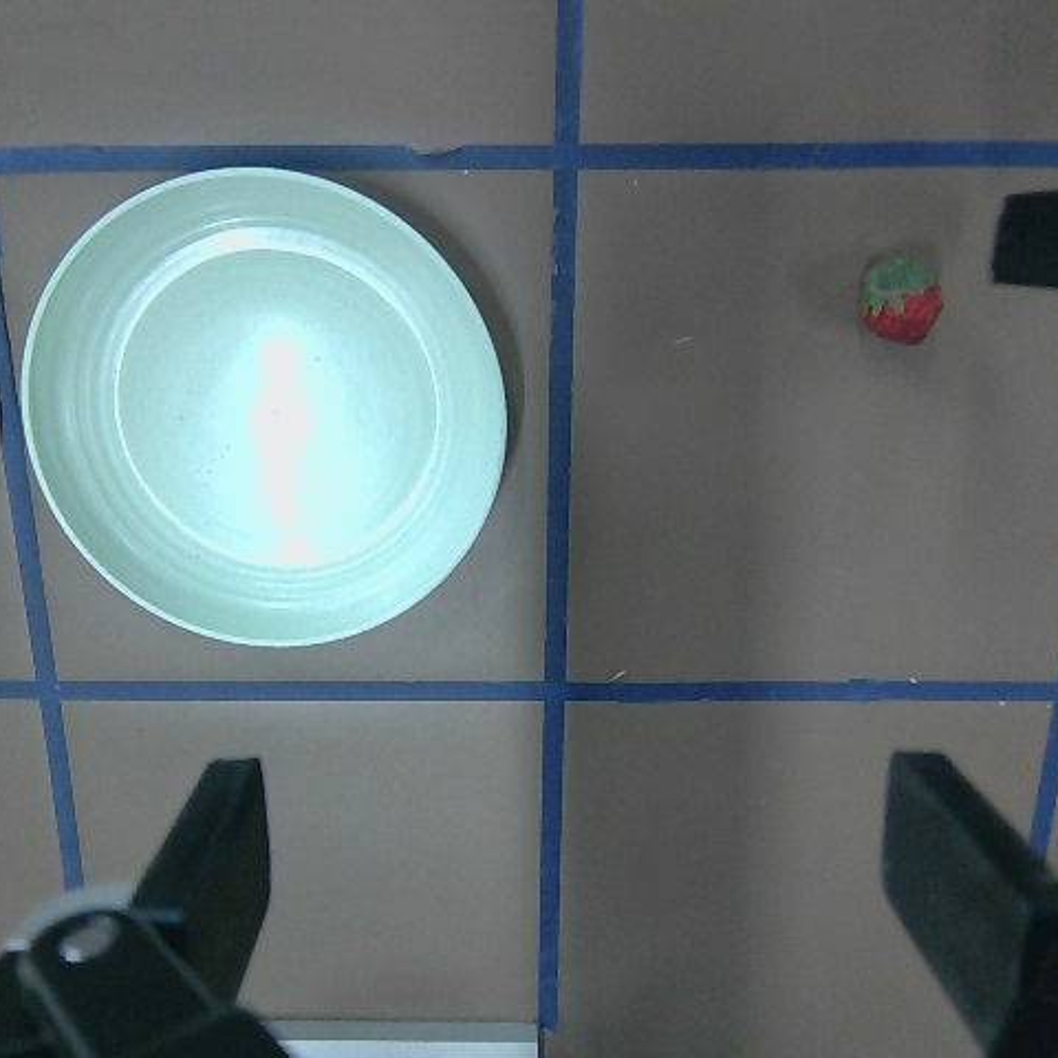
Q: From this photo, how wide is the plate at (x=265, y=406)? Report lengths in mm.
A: Roughly 195 mm.
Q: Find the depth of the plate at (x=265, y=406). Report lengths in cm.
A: Roughly 43.9 cm.
